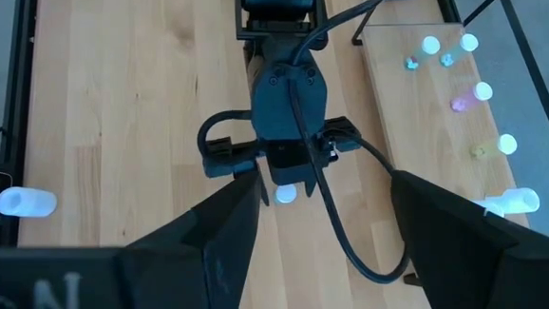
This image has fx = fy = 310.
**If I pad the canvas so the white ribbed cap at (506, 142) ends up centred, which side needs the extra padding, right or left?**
Right.

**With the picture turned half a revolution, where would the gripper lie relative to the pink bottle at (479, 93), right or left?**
Right.

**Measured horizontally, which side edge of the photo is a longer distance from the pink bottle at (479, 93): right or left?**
Left.

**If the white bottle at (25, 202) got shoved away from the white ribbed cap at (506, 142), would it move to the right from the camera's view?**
No.

